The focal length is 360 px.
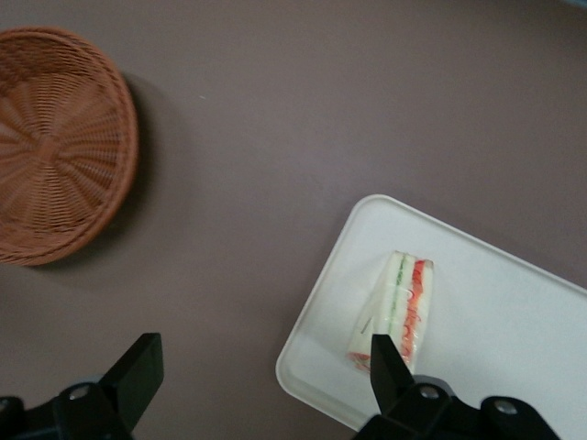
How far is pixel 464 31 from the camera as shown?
42.7 centimetres

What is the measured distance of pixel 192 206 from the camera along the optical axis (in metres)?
0.459

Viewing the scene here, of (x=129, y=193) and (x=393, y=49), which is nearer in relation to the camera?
(x=393, y=49)

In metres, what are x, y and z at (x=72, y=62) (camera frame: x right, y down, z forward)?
(-0.286, -0.208, 0.453)

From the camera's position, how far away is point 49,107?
0.470m

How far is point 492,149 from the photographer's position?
41.8cm

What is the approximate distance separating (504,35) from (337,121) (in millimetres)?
221

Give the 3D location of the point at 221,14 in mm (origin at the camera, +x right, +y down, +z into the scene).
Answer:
(-98, -276, 463)

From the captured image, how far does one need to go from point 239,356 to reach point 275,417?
8.6 cm

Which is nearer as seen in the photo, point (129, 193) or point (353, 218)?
point (353, 218)

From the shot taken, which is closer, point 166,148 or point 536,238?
point 536,238

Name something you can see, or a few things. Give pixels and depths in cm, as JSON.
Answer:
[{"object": "basket", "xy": [56, 143], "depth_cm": 46.6}, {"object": "tray", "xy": [514, 320], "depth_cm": 40.8}, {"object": "sandwich", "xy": [395, 307], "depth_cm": 36.4}]

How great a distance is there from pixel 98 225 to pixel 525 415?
1.417 feet

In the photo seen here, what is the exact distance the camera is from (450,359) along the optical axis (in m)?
0.414

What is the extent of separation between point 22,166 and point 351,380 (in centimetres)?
51.0

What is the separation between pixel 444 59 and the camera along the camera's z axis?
0.428m

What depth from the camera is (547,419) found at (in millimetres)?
401

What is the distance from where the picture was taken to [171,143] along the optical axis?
464 millimetres
